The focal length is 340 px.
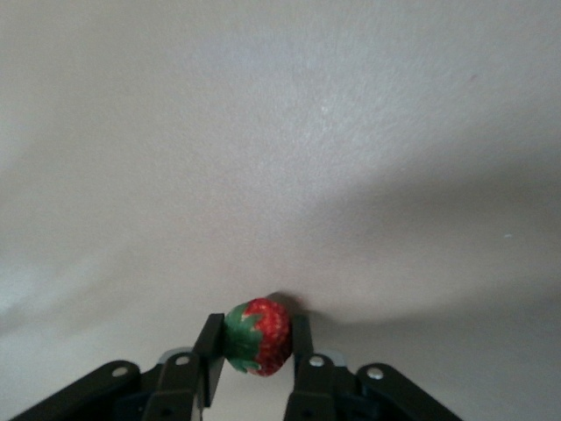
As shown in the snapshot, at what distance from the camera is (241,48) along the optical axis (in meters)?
0.155

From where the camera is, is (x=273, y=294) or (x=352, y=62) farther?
(x=273, y=294)

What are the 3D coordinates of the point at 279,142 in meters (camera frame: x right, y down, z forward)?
(-0.002, -0.032, 0.156)

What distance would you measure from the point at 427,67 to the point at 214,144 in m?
0.100

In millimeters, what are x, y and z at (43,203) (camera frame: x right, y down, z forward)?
(-159, -5, 223)

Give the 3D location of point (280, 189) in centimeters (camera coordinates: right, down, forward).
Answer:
(-0.1, -1.0, 15.9)

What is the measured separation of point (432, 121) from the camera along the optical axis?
0.131 meters

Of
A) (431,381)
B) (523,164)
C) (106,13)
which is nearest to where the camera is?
(523,164)

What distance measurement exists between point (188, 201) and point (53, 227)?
0.366ft

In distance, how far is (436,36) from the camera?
4.95 inches

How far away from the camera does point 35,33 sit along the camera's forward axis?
7.92 inches

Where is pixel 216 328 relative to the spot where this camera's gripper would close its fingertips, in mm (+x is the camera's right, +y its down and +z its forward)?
(-18, -10, -19)

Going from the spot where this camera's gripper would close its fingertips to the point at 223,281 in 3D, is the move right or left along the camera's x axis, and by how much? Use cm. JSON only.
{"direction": "left", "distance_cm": 2.0}

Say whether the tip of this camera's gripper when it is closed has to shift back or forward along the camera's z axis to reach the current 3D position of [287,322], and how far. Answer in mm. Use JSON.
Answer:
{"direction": "back", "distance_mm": 18}

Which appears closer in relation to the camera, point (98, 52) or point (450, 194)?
point (450, 194)

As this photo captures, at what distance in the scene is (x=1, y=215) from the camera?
24.1 centimetres

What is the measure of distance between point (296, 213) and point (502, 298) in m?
0.090

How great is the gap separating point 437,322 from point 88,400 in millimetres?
130

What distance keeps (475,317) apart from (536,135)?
2.85 inches

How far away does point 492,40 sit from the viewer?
120 millimetres

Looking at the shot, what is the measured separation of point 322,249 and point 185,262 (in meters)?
0.079

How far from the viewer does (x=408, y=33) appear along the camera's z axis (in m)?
0.129

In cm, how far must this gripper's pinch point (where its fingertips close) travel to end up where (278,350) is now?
2.7

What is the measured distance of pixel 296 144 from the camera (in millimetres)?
153

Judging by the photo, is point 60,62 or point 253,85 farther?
point 60,62

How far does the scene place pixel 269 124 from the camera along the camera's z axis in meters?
0.156

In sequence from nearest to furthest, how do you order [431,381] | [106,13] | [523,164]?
[523,164], [431,381], [106,13]
